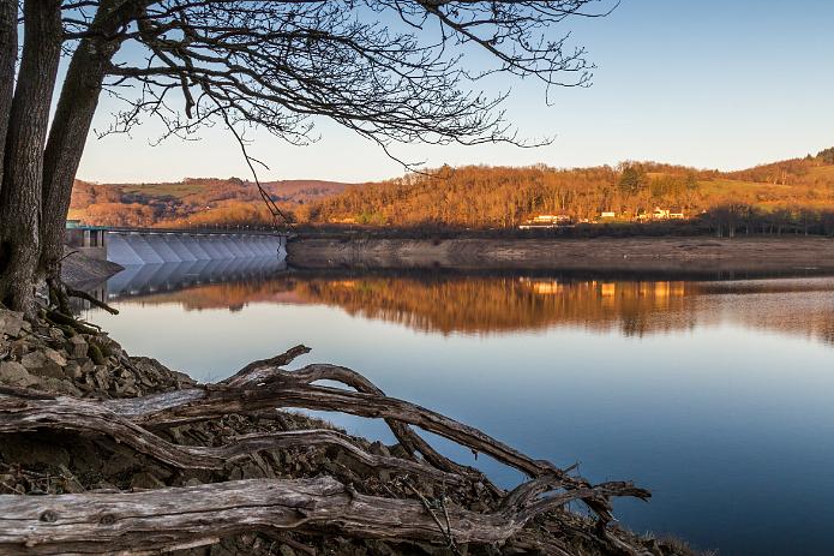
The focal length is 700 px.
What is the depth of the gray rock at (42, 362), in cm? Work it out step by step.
Edge pixels: (20, 361), (66, 364)
True size ≈ 35.3 cm
Apparent size = sqrt((66 - 20)^2 + (364 - 361)^2) = 46 px
Depth = focal length * true size / apparent size = 700 * 35.3 / 46 = 537.2 cm
